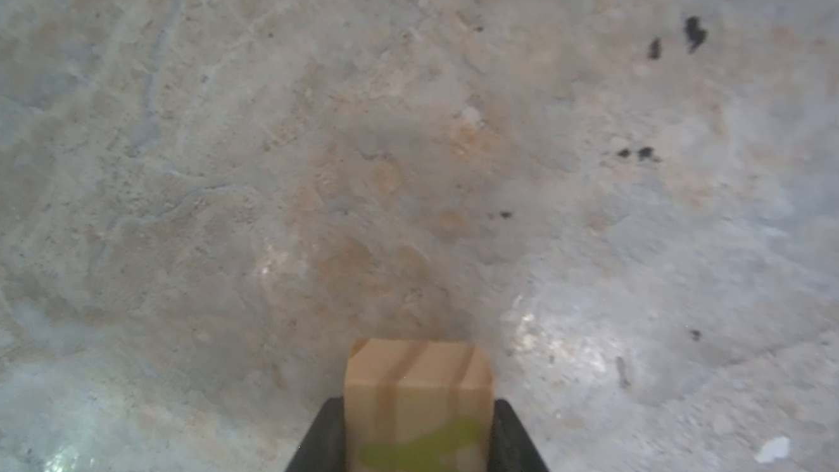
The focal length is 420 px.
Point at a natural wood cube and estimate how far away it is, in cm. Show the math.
Position in the image: (418, 386)
Opposite edges: (346, 426), (489, 432)
Size in pixels = √((489 − 346)² + (432 − 426)²) = 143 px
True size ≈ 2.8 cm
Distance from the camera = focal length × true size / size in pixels = 420 × 2.8 / 143 = 8.2 cm
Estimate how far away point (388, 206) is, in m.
0.10
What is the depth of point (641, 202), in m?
0.10
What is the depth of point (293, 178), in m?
0.10
